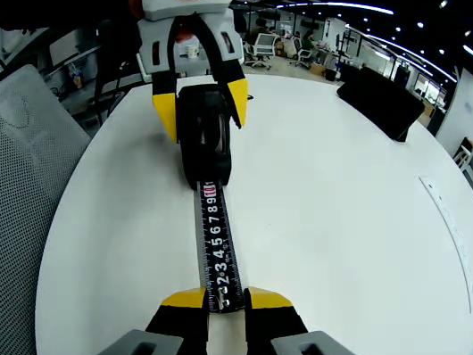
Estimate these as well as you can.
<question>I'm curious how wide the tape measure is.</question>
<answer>About 2.2 centimetres.</answer>
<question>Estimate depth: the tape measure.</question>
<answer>About 12.7 centimetres.</answer>
